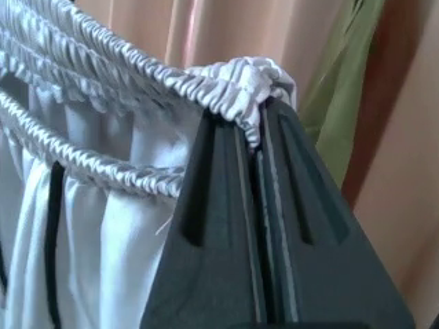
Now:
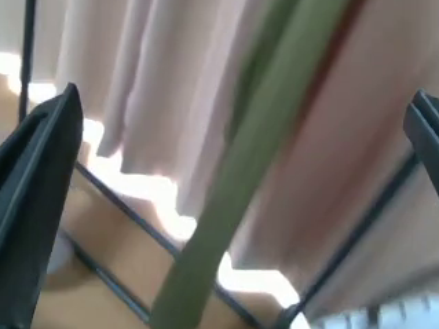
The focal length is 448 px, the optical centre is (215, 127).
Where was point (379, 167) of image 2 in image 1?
[416, 308]
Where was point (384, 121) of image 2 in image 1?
[415, 262]
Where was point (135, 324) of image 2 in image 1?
out of view
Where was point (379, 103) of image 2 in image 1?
[406, 244]
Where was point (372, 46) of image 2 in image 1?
[390, 188]
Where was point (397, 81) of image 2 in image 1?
[421, 223]
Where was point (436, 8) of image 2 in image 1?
out of view
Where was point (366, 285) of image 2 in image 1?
out of view
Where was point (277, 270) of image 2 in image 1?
out of view
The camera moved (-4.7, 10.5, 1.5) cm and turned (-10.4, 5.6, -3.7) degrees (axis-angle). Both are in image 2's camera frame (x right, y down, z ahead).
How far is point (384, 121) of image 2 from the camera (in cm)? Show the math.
In image 1: (415, 262)
Lens distortion: small
With the camera's turn undone = (415, 262) rotated by (10.4, -5.6, 3.7) degrees = (352, 184)
Disparity in y = 184 - 121 = 63 px
Pixels from centre = 184 - 127 = 57 px
Depth = (focal length * move down - pixels from centre * move ahead) / disparity = (448 * 10.5 - 57 * 1.5) / 63 = (4704 - 85.5) / 63 = 4618.5 / 63 = 73.3 cm
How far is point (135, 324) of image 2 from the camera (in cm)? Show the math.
In image 1: out of view, so can't triangulate
Estimated depth ≈ 87.1 cm
